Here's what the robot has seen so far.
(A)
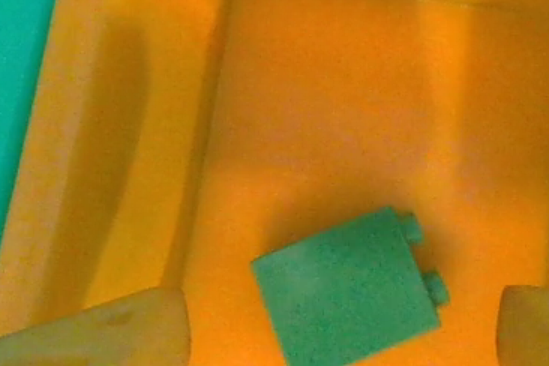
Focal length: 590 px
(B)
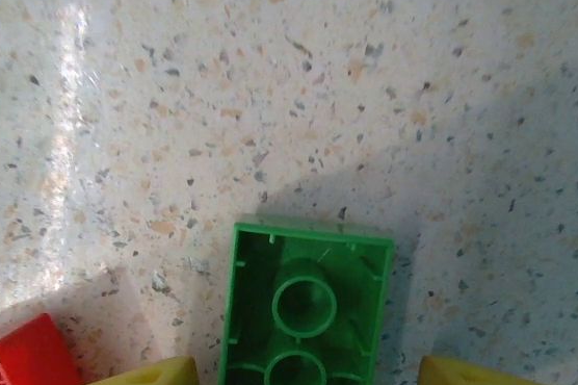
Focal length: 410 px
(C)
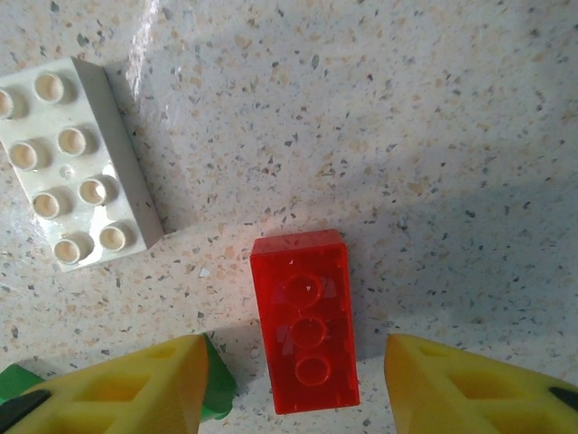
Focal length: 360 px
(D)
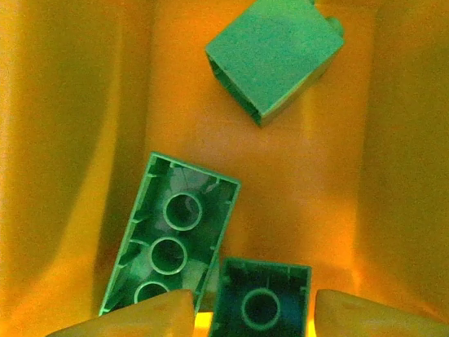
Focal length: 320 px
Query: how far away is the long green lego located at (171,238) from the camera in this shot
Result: About 10.5 centimetres from the camera.
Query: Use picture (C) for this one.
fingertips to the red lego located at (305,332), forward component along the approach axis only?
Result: The red lego located at (305,332): 2.5 centimetres.
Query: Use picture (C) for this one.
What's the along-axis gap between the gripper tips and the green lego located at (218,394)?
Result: 2.6 centimetres in the pointing direction.
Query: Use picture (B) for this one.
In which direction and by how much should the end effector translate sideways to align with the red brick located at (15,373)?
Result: Looks like 6.0 centimetres to the left.
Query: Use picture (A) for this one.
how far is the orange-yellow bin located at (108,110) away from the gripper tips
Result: Distance is 5.2 centimetres.
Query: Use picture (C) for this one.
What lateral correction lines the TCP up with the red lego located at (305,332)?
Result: That's 0.4 centimetres to the right.
